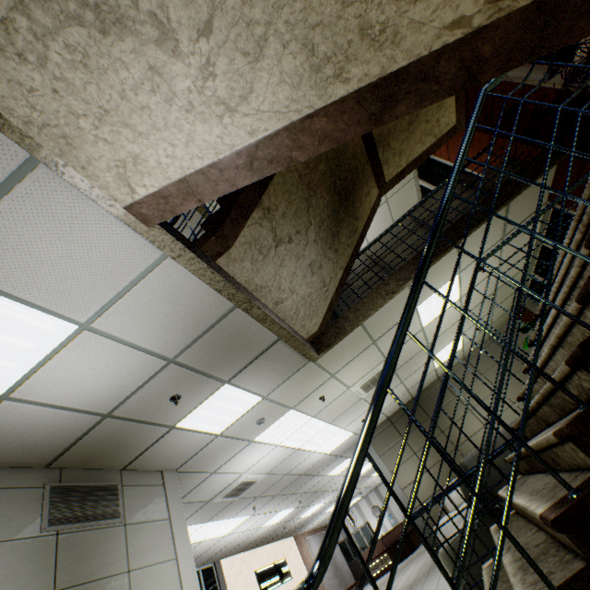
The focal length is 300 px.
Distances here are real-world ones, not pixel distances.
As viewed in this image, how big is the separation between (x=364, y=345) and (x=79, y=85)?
5004 mm

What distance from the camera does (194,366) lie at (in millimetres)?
3590

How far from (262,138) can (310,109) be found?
0.30 metres

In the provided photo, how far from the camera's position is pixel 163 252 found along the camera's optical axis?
2418 mm

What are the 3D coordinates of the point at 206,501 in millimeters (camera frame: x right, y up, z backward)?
(-1959, -4557, -6496)

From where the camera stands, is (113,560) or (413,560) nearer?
(113,560)

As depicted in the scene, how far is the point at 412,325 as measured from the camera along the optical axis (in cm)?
589

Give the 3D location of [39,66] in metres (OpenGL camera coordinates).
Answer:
(-1.18, 1.05, -1.36)

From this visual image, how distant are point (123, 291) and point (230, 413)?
9.43 ft

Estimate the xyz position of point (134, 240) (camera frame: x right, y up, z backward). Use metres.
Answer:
(-1.27, 0.43, -2.34)

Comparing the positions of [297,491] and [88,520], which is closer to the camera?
[88,520]

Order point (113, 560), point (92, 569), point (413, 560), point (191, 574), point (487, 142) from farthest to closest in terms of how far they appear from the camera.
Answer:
point (413, 560), point (487, 142), point (191, 574), point (113, 560), point (92, 569)

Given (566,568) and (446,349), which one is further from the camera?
(446,349)

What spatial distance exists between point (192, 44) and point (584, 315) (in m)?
2.32

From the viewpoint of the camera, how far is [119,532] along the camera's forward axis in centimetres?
364

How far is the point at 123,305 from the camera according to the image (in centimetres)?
264

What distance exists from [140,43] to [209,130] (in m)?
0.43

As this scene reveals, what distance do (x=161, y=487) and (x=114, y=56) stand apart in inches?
210

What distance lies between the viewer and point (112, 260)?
2.36m

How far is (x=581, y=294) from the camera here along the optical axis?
1.43 metres

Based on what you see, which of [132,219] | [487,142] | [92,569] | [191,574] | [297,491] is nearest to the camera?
[132,219]

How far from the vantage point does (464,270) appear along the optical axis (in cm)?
545

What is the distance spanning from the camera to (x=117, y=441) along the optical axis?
3.77 meters
